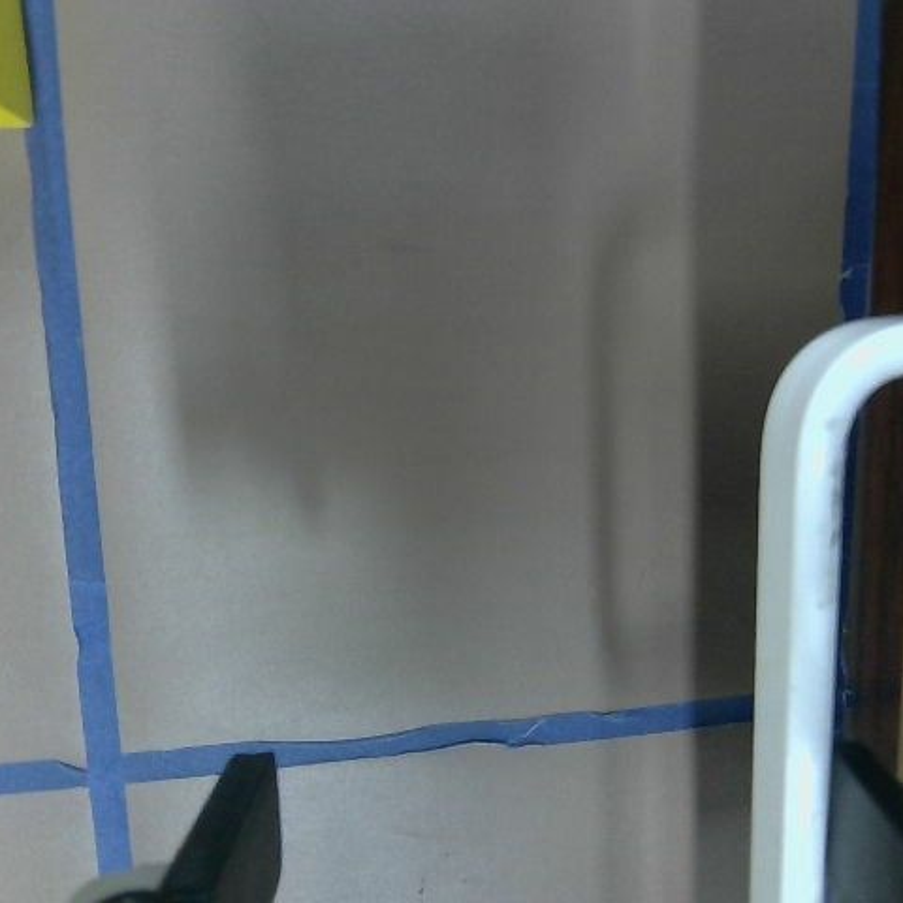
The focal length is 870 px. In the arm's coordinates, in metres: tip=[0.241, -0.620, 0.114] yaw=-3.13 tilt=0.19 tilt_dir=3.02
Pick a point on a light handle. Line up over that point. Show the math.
Light handle: at (800, 619)
Going straight down, the gripper lands at: (445, 587)
Gap right in the picture ≈ 0.036 m
Gap up in the picture ≈ 0.034 m, ignoring height (the point only appears below the landing spot because of the viewpoint)
Picture right, in the arm's axes = (cos(yaw), sin(yaw)) = (cos(-3.13), sin(-3.13)) = (-1.000, -0.012)
Picture up, in the arm's axes = (-sin(yaw), cos(yaw)) = (0.012, -1.000)
Move = gap right × picture right + gap up × picture up = 0.036 × (-1.000, -0.012) + 0.034 × (0.012, -1.000) = (-0.036, -0.034) m
Target = tip + move = (0.241, -0.620) + (-0.036, -0.034) = (0.205, -0.654) m
Distance to move = √((-0.036)² + (-0.034)²) = 0.050 m
Lined up already (within 0.02 m)? 0.050 ≥ 0.02, so no
